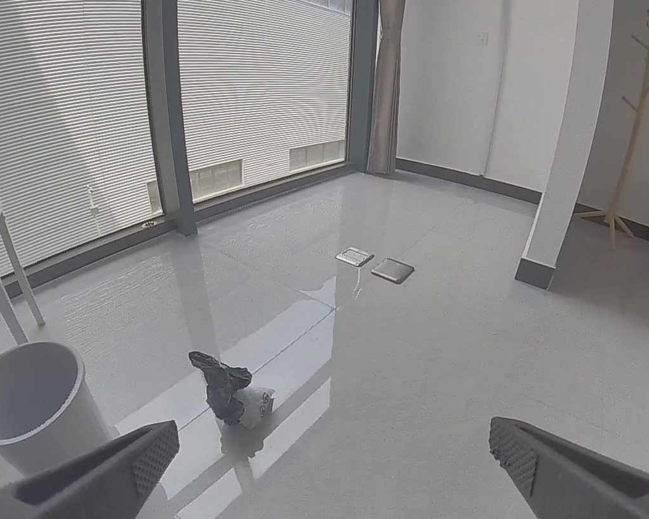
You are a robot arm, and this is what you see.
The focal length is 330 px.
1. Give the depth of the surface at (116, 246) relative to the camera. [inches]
48.3
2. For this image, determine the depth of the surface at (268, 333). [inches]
34.8
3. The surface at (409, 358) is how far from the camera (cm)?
81.2
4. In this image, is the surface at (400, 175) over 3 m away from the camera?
Nope.
